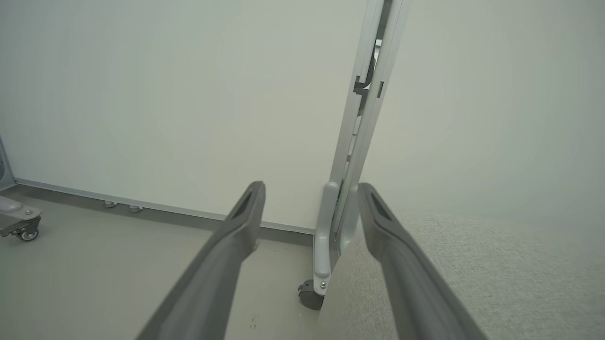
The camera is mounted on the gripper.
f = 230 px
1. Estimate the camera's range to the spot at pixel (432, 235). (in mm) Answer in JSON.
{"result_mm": 259}
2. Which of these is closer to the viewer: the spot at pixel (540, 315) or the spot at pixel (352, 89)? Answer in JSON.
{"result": "spot at pixel (540, 315)"}
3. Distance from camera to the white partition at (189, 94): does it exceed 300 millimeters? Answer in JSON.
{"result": true}
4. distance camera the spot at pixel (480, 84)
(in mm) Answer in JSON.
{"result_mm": 501}
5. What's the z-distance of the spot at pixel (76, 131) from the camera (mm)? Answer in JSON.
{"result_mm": 590}
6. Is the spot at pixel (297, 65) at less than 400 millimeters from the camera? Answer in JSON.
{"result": false}
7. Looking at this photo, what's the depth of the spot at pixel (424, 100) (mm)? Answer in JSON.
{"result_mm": 522}
